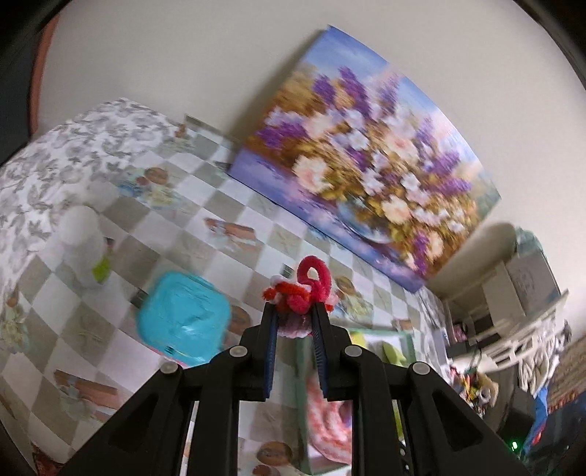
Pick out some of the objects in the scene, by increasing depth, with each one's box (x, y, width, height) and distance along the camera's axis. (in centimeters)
- pink fuzzy toy: [263, 256, 74, 82]; 11.6 cm
- turquoise plastic container: [137, 271, 94, 96]; 18.0 cm
- floral canvas painting: [229, 27, 271, 265]; 39.7 cm

